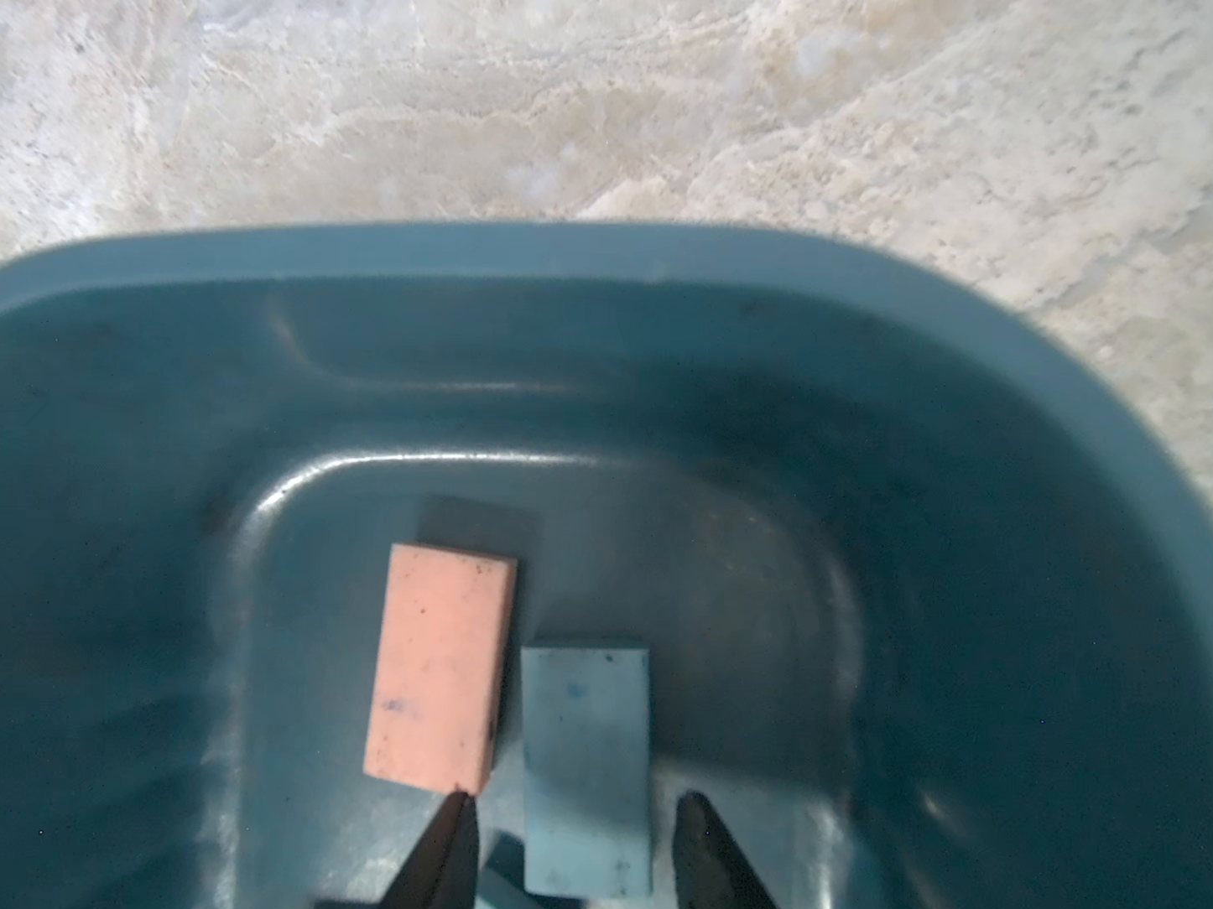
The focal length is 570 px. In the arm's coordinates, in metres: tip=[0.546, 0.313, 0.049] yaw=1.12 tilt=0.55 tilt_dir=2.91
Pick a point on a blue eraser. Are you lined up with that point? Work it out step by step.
Blue eraser: at (585, 765)
Spot straight below the gripper: (593, 790)
Offset right in the picture ≈ -0.001 m
Offset up in the picture ≈ 0.004 m
Picture right, in the arm's axes = (cos(yaw), sin(yaw)) = (cos(1.12), sin(1.12)) = (0.436, 0.900)
Picture up, in the arm's axes = (-sin(yaw), cos(yaw)) = (-0.900, 0.436)
Move = offset right × picture right + offset up × picture up = -0.001 × (0.436, 0.900) + 0.004 × (-0.900, 0.436) = (-0.004, 0.001) m
Goal = tip + move = (0.546, 0.313) + (-0.004, 0.001) = (0.542, 0.314) m
Distance to move = √((-0.004)² + 0.001²) = 0.004 m
Lined up (within 0.02 m)? 0.004 < 0.02, so yes
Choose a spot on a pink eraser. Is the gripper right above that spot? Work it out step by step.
Pink eraser: at (442, 668)
Spot straight below the gripper: (593, 790)
Offset right in the picture ≈ -0.030 m
Offset up in the picture ≈ 0.021 m
Picture right, in the arm's axes = (cos(yaw), sin(yaw)) = (cos(1.12), sin(1.12)) = (0.436, 0.900)
Picture up, in the arm's axes = (-sin(yaw), cos(yaw)) = (-0.900, 0.436)
Move = offset right × picture right + offset up × picture up = -0.030 × (0.436, 0.900) + 0.021 × (-0.900, 0.436) = (-0.032, -0.018) m
Goal = tip + move = (0.546, 0.313) + (-0.032, -0.018) = (0.514, 0.295) m
Distance to move = √((-0.032)² + (-0.018)²) = 0.037 m
Lined up (within 0.02 m)? 0.037 ≥ 0.02, so no
